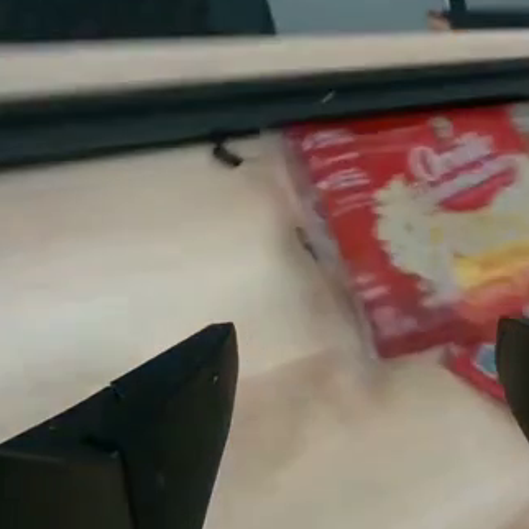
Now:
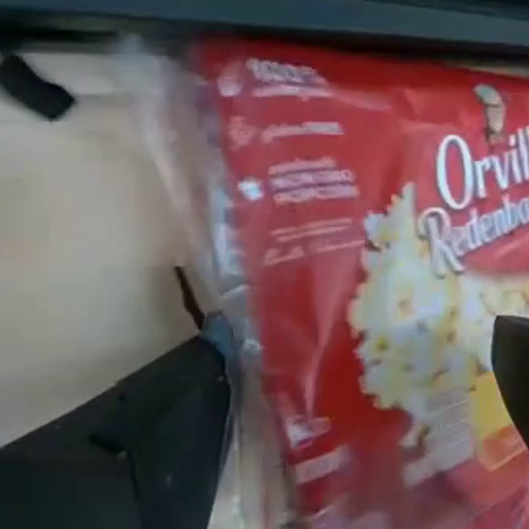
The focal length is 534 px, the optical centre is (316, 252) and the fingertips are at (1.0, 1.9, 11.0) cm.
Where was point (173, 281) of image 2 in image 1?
[294, 233]
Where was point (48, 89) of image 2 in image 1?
[230, 158]
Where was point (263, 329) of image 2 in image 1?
[335, 244]
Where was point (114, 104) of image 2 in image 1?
[259, 159]
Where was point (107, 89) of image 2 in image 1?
[258, 153]
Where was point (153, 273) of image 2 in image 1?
[283, 230]
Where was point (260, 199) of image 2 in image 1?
[323, 189]
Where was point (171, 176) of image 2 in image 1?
[288, 186]
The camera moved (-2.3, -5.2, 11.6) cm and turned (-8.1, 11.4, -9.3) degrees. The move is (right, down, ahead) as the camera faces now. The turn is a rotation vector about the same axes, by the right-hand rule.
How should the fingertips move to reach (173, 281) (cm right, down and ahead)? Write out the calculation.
Same point in image 1: (294, 233)
Lens distortion: small
With the camera's turn undone = (294, 233) rotated by (8.1, -11.4, 9.3) degrees = (194, 143)
Shift in y = 143 − 281 = -138 px
Pixels from centre = 143 − 252 = -109 px
Depth = (focal length × move down − pixels from centre × move ahead) / shift = (534 × (-5.2) − (-109) × 11.6) / (-138) = (-2776.8 − (-1264.4)) / (-138) = -1512.4 / (-138) = 11.0 cm
Right of the camera = (x − centre x) × depth / focal length = (173 − 316) × 11.0 / 534 = -2.9 cm
Down from the camera = (y − centre y) × depth / focal length = (281 − 252) × 11.0 / 534 = 0.6 cm
From the fingertips = (right, down, depth) − fingertips = (-2.9, 0.6, 11.0) − (1.0, 1.9, 11.0) = (-3.9, -1.3, 0.0) cm
Between the fingers? maybe
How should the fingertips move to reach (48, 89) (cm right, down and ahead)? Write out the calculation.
Same point in image 1: (230, 158)
Lens distortion: small
With the camera's turn undone = (230, 158) rotated by (8.1, -11.4, 9.3) degrees = (135, 47)
Shift in x = 135 − 48 = 87 px
Pixels from centre = 135 − 316 = -181 px
Depth = (focal length × move right − pixels from centre × move ahead) / shift = (534 × (-2.3) − (-181) × 11.6) / 87 = (-1228.2 − (-2099.6)) / 87 = 871.4 / 87 = 10.0 cm
Right of the camera = (x − centre x) × depth / focal length = (48 − 316) × 10.0 / 534 = -5.0 cm
Down from the camera = (y − centre y) × depth / focal length = (89 − 252) × 10.0 / 534 = -3.1 cm
From the fingertips = (right, down, depth) − fingertips = (-5.0, -3.1, 10.0) − (1.0, 1.9, 11.0) = (-6.0, -5.0, -1.0) cm
Between the fingers? no
